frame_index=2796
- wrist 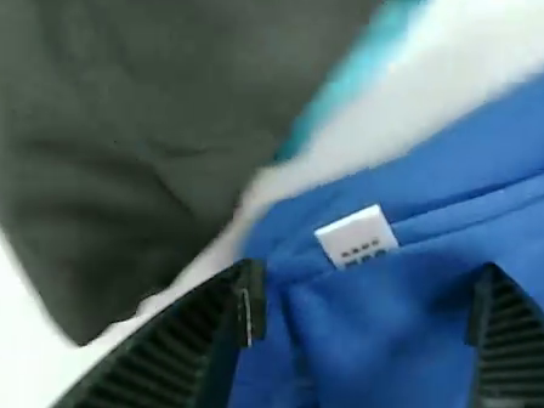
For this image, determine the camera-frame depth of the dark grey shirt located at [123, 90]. 14.2 centimetres
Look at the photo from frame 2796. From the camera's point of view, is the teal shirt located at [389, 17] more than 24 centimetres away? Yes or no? no
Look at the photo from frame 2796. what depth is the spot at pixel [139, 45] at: 14.5 centimetres
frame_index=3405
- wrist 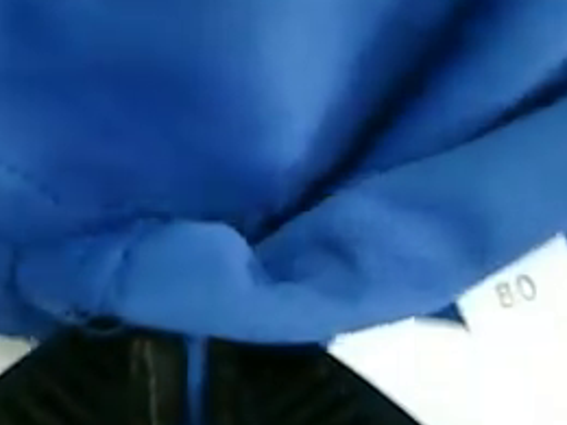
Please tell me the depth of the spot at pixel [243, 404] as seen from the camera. 11.3 centimetres
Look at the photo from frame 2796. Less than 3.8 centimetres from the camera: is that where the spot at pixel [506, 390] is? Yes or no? no
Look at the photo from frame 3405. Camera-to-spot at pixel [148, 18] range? 11.4 centimetres
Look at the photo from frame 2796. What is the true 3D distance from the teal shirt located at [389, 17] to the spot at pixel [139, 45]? 7.2 centimetres
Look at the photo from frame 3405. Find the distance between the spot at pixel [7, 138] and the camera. 11.9 centimetres
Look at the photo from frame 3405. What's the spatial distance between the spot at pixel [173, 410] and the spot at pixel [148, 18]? 4.9 centimetres
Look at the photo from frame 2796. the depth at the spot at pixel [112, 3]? 14.0 centimetres
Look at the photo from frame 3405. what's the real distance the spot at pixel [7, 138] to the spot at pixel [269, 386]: 4.3 centimetres
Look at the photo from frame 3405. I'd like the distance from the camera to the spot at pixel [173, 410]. 12.4 centimetres
